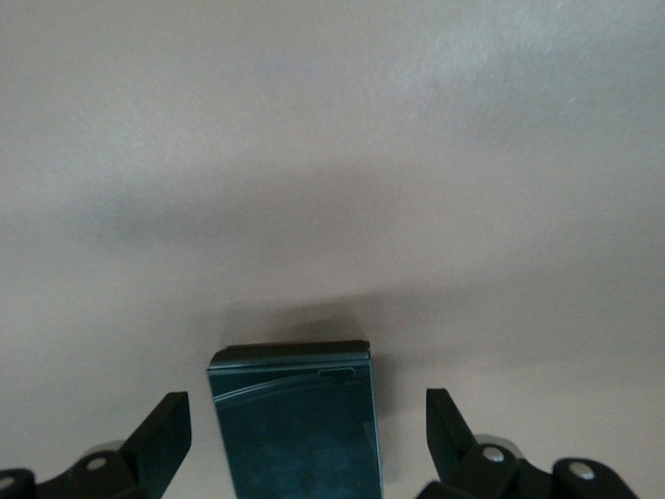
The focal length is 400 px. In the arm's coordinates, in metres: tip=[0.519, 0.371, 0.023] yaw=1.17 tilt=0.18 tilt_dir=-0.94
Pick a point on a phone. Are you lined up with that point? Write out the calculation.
Phone: pixel (296, 421)
Spot straight below the gripper: (309, 390)
Gap right in the image ≈ -0.006 m
Gap up in the image ≈ -0.016 m
Image right, in the arm's axes = (cos(yaw), sin(yaw)) = (cos(1.17), sin(1.17)) = (0.390, 0.921)
Image up, in the arm's axes = (-sin(yaw), cos(yaw)) = (-0.921, 0.390)
Move = gap right * image right + gap up * image up = -0.006 * (0.390, 0.921) + (-0.016) * (-0.921, 0.390) = (0.012, -0.012) m
Target = tip + move = (0.519, 0.371) + (0.012, -0.012) = (0.531, 0.359) m
Distance to move = sqrt(0.012^2 + (-0.012)^2) = 0.017 m
Lined up (within 0.02 m)? 0.017 < 0.02, so yes
